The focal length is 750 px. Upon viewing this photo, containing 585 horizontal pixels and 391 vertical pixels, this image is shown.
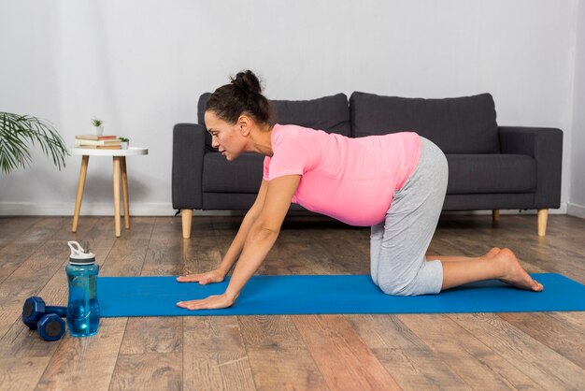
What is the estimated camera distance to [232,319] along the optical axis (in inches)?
86.4

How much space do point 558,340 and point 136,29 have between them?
11.5ft

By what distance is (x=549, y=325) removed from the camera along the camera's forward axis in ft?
7.11

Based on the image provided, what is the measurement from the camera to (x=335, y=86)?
16.2ft

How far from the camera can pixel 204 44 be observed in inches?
188

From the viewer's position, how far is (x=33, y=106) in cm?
468

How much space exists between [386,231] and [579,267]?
1.11 metres

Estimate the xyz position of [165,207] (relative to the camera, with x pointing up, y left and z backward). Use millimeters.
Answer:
(-76, 824, -4855)

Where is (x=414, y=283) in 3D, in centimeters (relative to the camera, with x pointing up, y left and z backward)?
(-29, -41, -248)

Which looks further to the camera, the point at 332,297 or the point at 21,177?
the point at 21,177

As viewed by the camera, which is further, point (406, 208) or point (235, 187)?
point (235, 187)

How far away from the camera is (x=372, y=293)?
2562 millimetres

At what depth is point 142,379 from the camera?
1.67 meters

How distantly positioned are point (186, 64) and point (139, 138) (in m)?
0.57

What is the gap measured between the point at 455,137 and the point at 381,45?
86 centimetres

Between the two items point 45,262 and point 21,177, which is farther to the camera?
point 21,177

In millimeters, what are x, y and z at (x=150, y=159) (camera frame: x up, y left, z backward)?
(233, 916, -4824)

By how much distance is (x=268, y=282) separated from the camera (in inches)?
107

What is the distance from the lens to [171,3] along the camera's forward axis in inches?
186

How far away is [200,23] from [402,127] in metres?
1.45

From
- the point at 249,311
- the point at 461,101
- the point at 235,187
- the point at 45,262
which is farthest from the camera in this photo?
the point at 461,101

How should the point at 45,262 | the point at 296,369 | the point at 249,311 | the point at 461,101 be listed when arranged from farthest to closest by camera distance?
the point at 461,101 → the point at 45,262 → the point at 249,311 → the point at 296,369

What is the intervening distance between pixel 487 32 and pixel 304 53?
1267 millimetres
